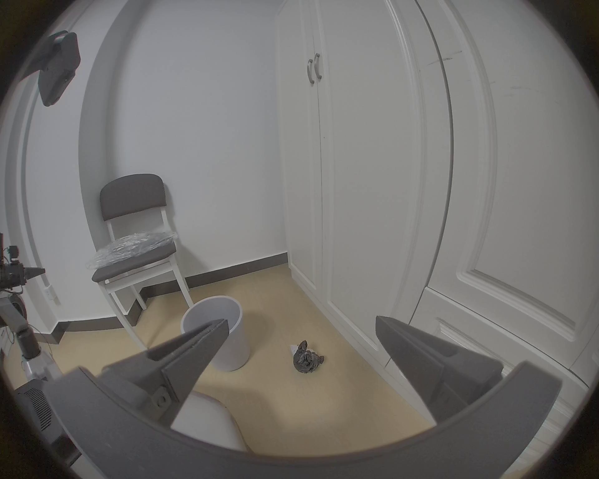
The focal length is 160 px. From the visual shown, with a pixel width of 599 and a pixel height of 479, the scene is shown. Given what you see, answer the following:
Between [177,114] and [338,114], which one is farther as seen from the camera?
[177,114]

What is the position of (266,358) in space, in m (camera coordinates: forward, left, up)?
(0.566, 0.133, -0.485)

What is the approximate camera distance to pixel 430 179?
0.233 metres

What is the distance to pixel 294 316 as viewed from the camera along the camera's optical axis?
30.97 inches

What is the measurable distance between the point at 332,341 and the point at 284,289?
455 millimetres

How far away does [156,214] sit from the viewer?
76.4 centimetres

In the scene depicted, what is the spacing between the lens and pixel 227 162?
2.903 feet

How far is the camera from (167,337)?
59.5 cm

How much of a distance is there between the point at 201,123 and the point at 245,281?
1063 millimetres

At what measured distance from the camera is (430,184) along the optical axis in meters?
0.236

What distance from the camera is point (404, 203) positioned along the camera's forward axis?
0.976 ft

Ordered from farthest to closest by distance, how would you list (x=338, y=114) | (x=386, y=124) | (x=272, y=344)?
(x=272, y=344) > (x=338, y=114) > (x=386, y=124)

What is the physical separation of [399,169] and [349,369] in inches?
26.82

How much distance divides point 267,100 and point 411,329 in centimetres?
127.0

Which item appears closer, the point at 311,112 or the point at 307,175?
the point at 311,112

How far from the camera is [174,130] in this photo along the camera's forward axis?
0.671 metres

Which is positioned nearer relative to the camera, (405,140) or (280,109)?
(405,140)

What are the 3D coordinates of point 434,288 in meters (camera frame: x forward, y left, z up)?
(0.260, -0.273, -0.097)

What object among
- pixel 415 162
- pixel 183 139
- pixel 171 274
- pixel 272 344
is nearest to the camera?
pixel 415 162

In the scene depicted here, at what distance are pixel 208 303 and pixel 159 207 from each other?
678 mm

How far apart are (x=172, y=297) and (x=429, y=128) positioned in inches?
56.38

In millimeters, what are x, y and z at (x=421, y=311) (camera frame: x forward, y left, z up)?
(288, -272, -157)

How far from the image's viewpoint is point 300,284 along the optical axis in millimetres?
983
